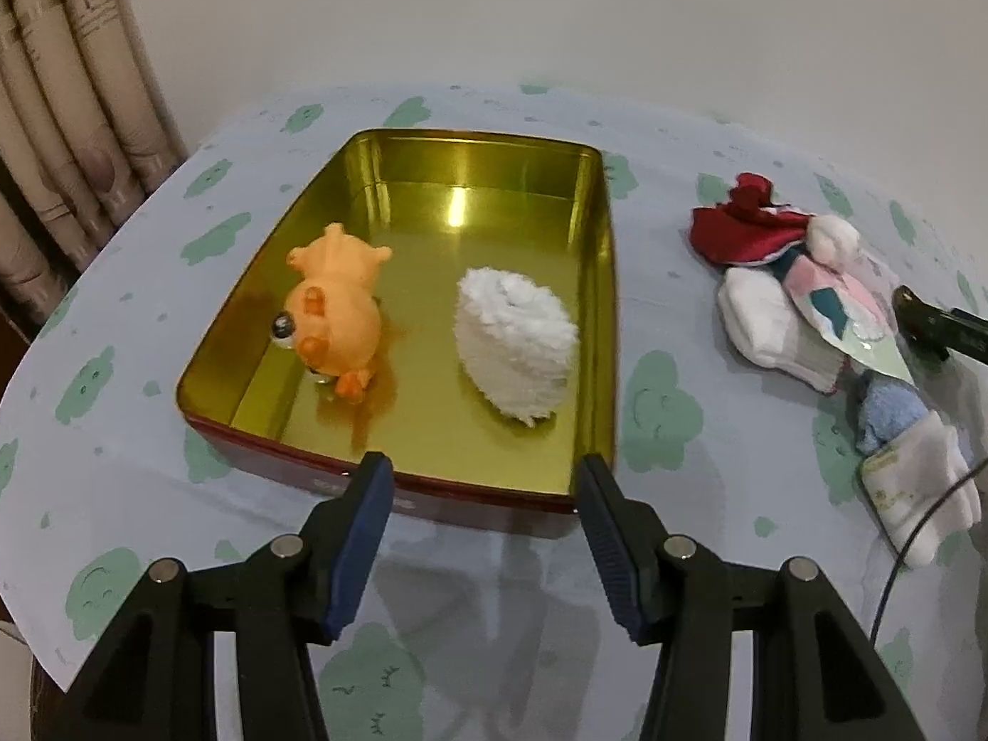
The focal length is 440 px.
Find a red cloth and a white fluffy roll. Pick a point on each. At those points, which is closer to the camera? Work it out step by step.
Red cloth: at (746, 227), depth ≈ 24.5 cm
White fluffy roll: at (515, 343), depth ≈ 16.9 cm
Comparison: 16.9 < 24.5
Answer: white fluffy roll
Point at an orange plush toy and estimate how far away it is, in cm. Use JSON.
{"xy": [333, 322], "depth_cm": 17.5}
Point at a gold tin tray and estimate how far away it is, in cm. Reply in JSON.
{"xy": [582, 308], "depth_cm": 24.6}
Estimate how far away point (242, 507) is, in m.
0.169
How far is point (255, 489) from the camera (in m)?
0.175
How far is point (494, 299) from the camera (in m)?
0.175
